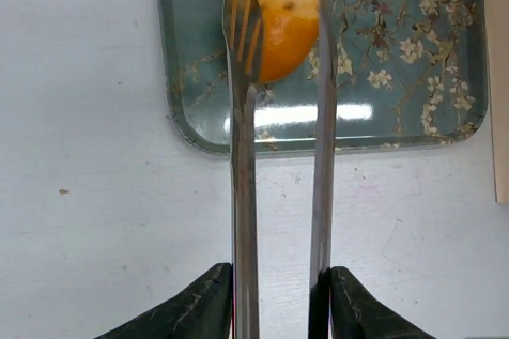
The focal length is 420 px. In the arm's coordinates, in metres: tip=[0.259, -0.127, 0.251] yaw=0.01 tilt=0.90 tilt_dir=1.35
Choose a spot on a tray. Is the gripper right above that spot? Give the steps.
Tray: pixel (412, 60)
Where the gripper would land: (219, 240)
Error right in the picture ~ 0.185 m
Error up in the picture ~ 0.174 m
Picture right, in the arm's axes = (cos(yaw), sin(yaw)) = (cos(0.01), sin(0.01)) = (1.000, 0.010)
Picture up, in the arm's axes = (-sin(yaw), cos(yaw)) = (-0.010, 1.000)
Move = error right * picture right + error up * picture up = 0.185 * (1.000, 0.010) + 0.174 * (-0.010, 1.000) = (0.183, 0.176) m
New position = tip + move = (0.259, -0.127) + (0.183, 0.176) = (0.442, 0.049) m
Distance to move = sqrt(0.183**2 + 0.176**2) = 0.254 m
Lined up (within 0.02 m)? 0.254 >= 0.02, so no
